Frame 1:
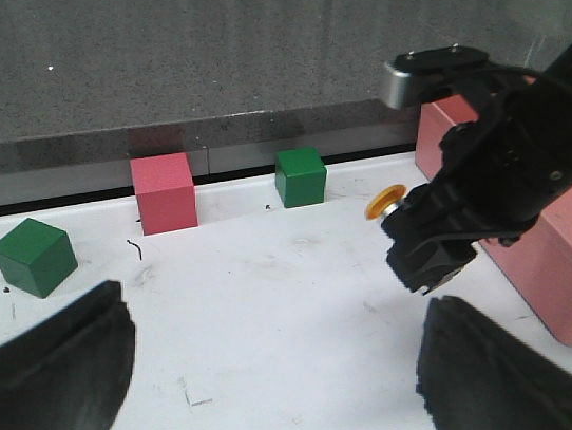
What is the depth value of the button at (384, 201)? 14.6 inches
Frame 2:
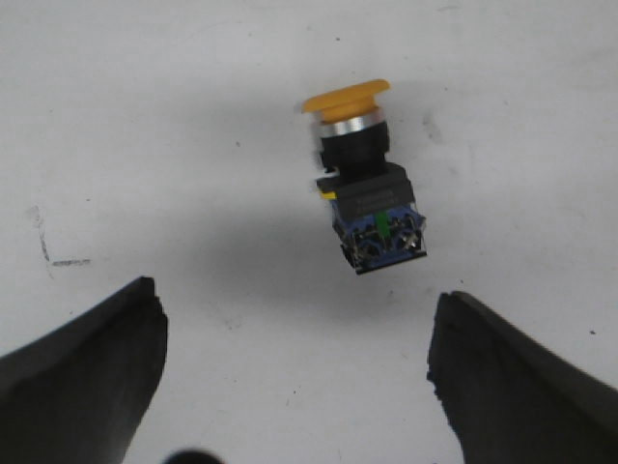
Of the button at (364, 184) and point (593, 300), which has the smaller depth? The button at (364, 184)
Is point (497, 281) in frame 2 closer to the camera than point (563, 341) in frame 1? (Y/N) Y
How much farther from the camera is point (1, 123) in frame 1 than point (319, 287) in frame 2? 12.4 inches
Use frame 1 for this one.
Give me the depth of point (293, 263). 21.4 inches
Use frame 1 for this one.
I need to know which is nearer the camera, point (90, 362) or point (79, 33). Point (90, 362)
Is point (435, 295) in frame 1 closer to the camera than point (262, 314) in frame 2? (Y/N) N
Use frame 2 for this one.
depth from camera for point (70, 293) 8.6 inches
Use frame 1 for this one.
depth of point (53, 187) 22.9 inches
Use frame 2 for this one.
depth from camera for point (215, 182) 8.6 inches
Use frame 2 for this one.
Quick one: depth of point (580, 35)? 9.0 inches
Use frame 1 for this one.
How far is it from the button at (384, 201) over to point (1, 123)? 16.4 inches
